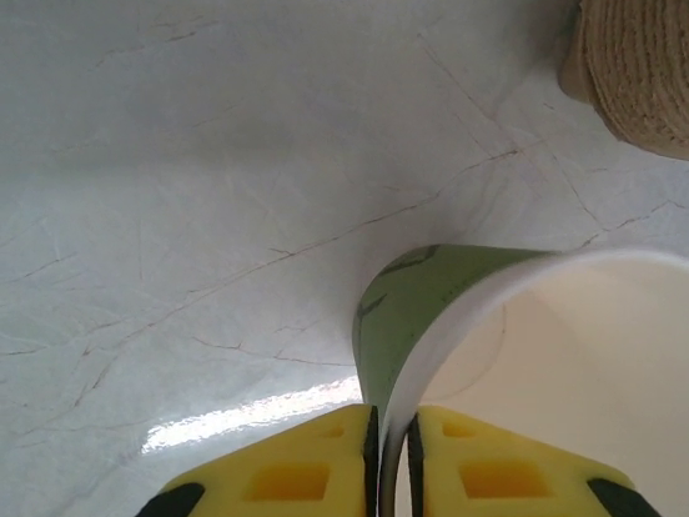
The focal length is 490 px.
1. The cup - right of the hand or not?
Yep
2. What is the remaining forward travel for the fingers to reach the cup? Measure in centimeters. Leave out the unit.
3.8
